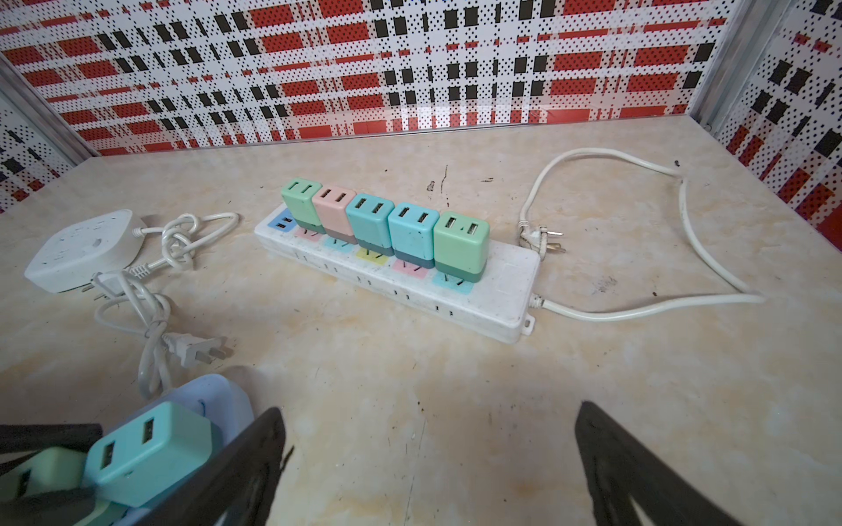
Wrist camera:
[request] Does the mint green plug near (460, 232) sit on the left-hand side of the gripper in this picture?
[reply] no
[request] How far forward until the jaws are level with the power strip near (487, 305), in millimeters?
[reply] approx. 131 mm
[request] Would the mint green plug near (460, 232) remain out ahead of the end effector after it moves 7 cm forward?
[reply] yes
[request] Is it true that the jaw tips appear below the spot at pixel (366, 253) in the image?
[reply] yes
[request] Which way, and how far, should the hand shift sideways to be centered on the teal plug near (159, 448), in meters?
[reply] left by 0.134 m
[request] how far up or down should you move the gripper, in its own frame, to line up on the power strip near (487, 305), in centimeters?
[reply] down by 4.7 cm
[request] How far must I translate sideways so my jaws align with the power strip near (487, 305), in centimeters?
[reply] right by 4.8 cm
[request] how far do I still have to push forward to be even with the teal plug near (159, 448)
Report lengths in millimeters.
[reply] approx. 29 mm
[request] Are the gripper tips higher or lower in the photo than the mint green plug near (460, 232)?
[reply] lower
